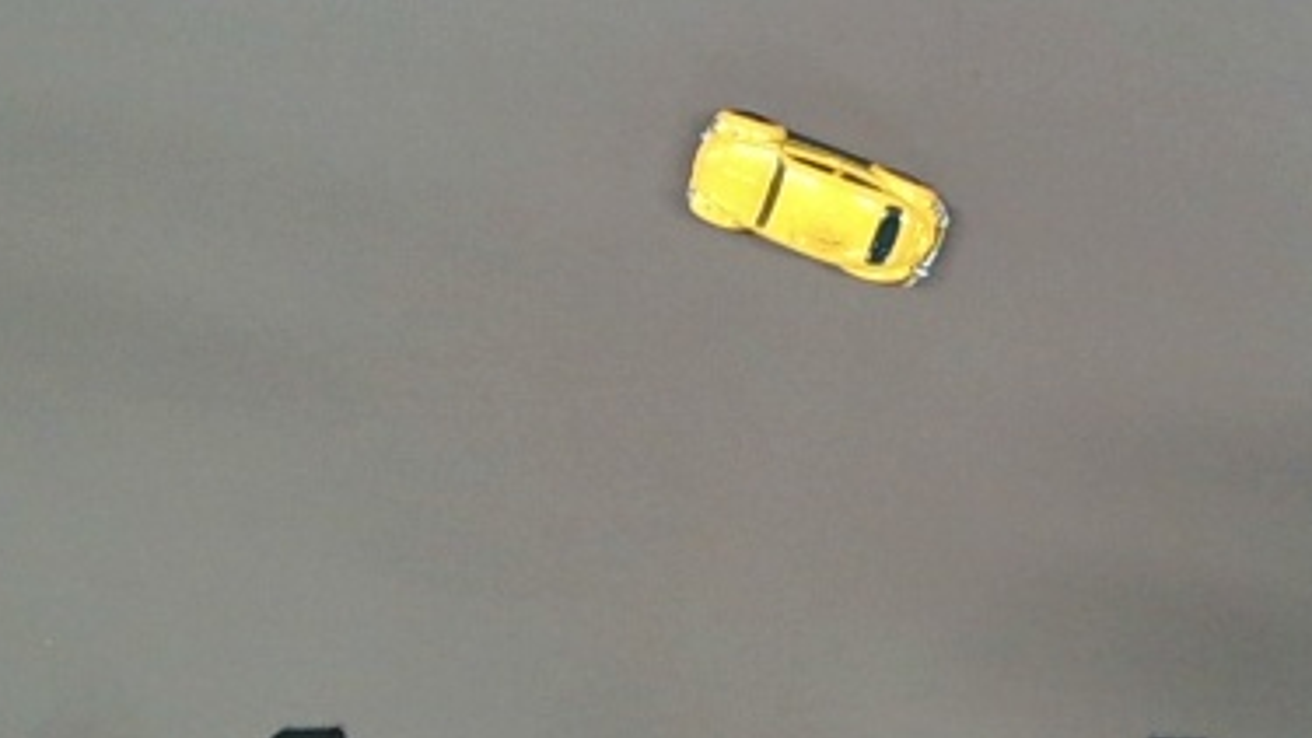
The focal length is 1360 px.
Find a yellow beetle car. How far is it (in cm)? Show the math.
Location: (834, 208)
Edges: (698, 156), (938, 244)
Apparent span = sqrt((938 - 698)^2 + (244 - 156)^2) = 256 px
Physical span: about 10.6 cm
Distance = focal length * physical span / apparent span = 1360 * 10.6 / 256 = 56.3 cm
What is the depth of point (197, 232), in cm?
60.9
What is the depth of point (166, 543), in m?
0.64
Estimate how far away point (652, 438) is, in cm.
61.5
